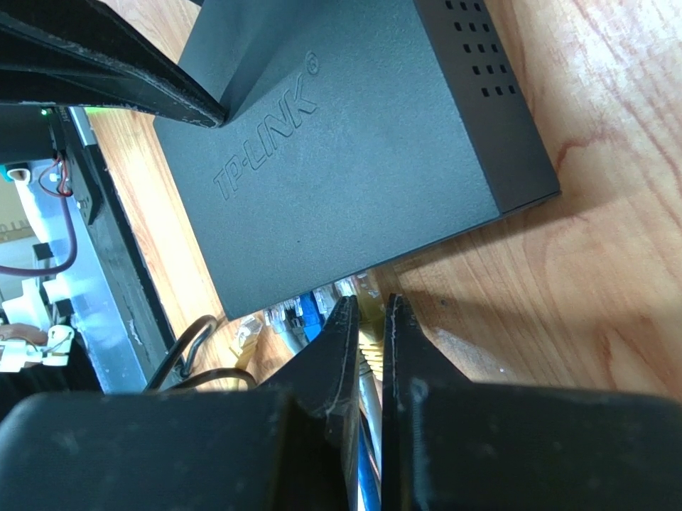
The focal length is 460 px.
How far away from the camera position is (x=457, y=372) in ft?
0.279

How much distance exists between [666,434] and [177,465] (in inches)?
1.33

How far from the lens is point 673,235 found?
0.084 meters

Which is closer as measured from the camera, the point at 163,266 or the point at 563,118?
the point at 563,118

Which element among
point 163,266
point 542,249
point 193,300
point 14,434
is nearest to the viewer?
point 14,434

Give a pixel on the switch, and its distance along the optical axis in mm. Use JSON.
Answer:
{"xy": [350, 149], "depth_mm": 114}

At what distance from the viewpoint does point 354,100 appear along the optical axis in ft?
0.355

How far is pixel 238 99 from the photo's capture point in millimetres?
149

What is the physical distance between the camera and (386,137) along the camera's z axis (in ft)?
0.340

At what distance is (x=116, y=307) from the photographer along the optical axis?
1.761 feet

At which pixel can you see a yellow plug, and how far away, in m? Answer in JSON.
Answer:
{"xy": [371, 323], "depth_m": 0.116}

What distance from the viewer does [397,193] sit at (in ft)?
0.347

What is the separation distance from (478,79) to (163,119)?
15.3 cm

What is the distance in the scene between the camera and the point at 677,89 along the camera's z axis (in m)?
0.077

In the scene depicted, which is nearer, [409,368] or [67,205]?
[409,368]

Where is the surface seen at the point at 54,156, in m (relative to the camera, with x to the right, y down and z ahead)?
(-0.281, -0.098, 0.467)

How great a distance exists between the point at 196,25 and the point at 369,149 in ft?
0.300

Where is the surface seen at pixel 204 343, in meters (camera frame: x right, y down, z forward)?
(-0.096, 0.062, 0.330)
